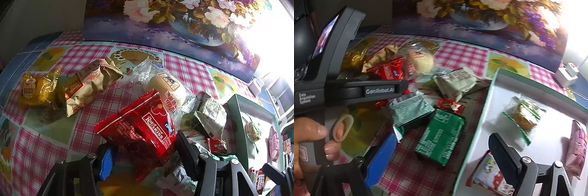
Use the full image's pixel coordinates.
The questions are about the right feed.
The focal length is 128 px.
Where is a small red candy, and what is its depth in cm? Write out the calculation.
Location: (450, 106)
Edge pixels: (437, 101), (463, 110)
Apparent size = √((463 - 437)² + (110 - 101)²) = 28 px
True size ≈ 4.3 cm
Depth = focal length · true size / apparent size = 128 · 4.3 / 28 = 19.7 cm
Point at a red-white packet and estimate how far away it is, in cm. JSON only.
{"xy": [489, 177], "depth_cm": 11.2}
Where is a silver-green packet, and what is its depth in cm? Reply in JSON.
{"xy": [412, 111], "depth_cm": 17.3}
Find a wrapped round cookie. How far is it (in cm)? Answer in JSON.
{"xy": [524, 115], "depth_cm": 16.2}
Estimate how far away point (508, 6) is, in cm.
23.9
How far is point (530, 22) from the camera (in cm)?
23.6
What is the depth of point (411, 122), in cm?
16.5
